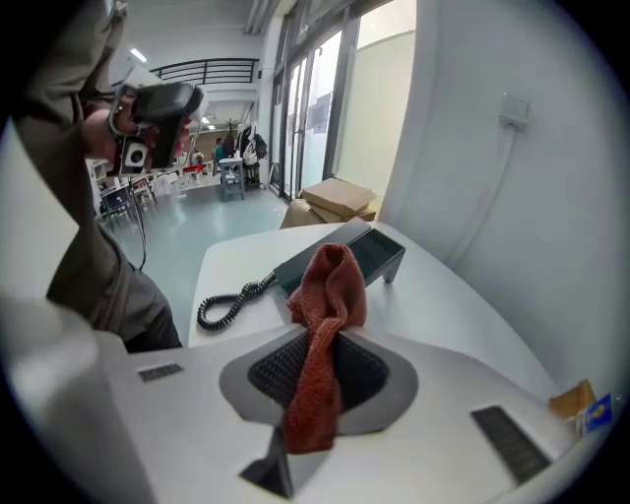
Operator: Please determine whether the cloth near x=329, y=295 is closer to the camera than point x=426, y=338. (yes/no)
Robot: Yes.
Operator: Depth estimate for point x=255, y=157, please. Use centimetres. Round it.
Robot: Roughly 255 cm.
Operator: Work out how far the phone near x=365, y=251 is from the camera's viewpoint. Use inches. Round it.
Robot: Roughly 9 in.
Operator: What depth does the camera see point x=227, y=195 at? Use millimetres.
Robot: Roughly 2576 mm.
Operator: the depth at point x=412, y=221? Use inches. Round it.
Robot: Roughly 20 in.
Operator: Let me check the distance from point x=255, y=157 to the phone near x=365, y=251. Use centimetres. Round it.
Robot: Roughly 324 cm.
